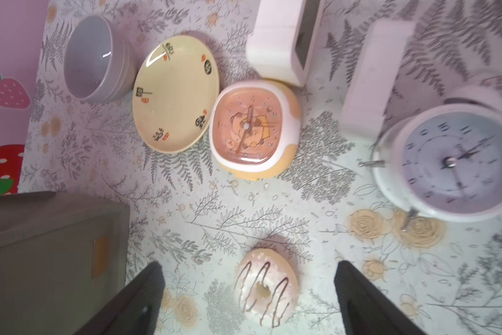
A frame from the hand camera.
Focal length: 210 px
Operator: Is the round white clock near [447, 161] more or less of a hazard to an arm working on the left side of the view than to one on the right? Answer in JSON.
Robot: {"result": "less"}
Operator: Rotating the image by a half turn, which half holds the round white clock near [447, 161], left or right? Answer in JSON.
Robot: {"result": "left"}
